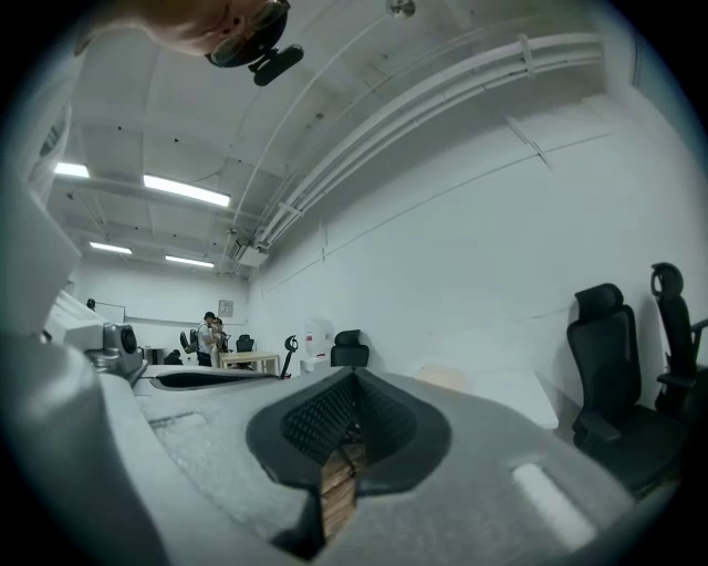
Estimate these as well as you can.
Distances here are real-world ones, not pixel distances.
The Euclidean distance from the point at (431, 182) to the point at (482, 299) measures 1.09 m.
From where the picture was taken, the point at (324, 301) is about 2.08 m away.
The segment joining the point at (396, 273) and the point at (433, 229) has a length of 0.49 m.
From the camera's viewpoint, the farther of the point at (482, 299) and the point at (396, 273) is the point at (396, 273).
